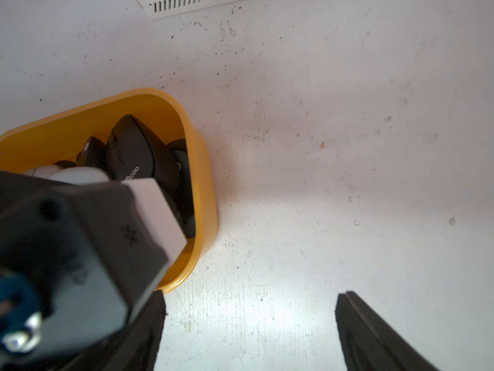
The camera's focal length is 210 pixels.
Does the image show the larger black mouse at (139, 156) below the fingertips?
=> no
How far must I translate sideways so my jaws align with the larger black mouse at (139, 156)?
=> left: 4.1 in
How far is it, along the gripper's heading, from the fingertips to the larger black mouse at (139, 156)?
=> approximately 4.5 in
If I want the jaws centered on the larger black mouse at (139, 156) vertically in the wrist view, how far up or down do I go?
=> up: 1.0 in
